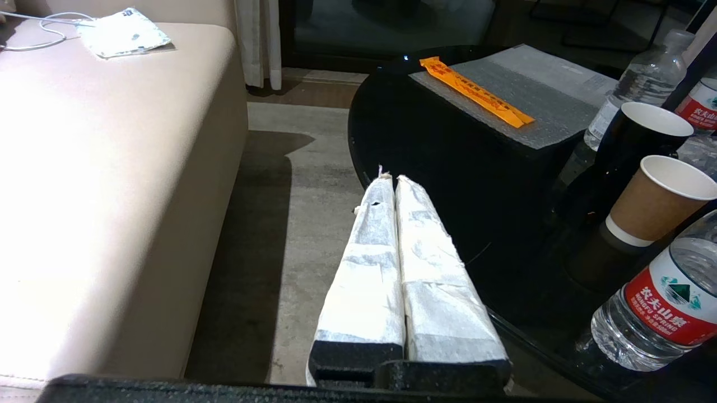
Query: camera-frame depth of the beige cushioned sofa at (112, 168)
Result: 17.7 inches
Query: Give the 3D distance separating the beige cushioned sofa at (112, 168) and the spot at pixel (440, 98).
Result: 21.4 inches
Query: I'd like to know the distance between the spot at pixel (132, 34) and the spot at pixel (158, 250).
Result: 19.0 inches
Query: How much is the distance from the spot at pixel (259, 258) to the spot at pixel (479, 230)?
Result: 23.9 inches
